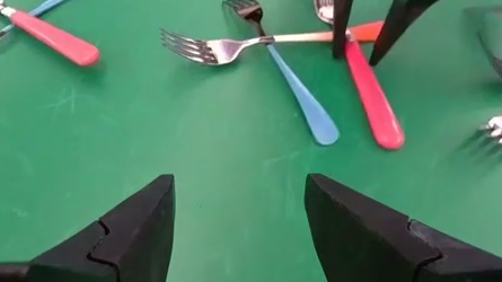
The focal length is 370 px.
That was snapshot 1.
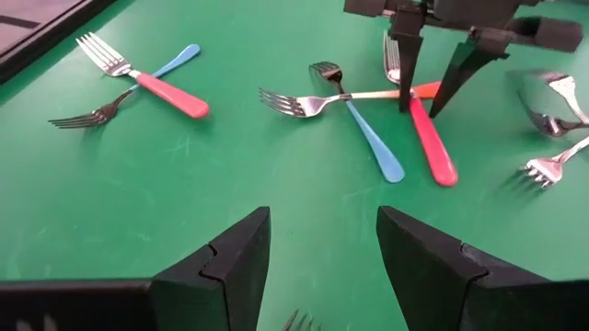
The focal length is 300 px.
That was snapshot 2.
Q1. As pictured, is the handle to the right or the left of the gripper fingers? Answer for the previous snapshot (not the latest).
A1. right

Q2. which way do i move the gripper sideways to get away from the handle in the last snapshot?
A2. left

